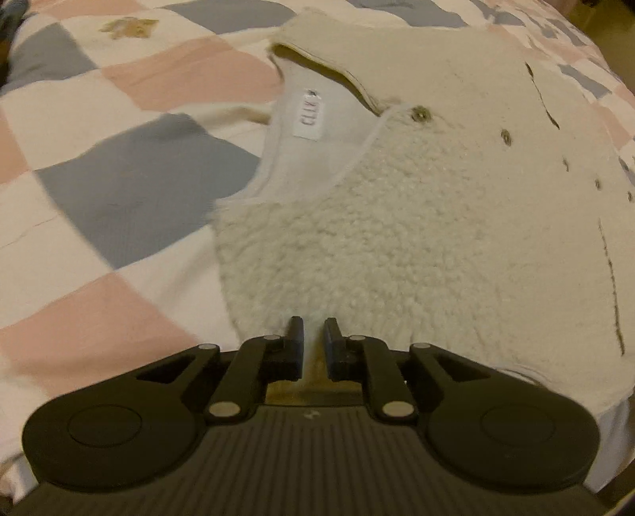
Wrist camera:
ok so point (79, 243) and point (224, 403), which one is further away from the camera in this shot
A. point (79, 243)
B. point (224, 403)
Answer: A
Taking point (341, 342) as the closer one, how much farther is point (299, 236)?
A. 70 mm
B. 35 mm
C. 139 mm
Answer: A
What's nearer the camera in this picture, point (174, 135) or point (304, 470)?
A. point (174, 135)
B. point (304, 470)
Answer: B
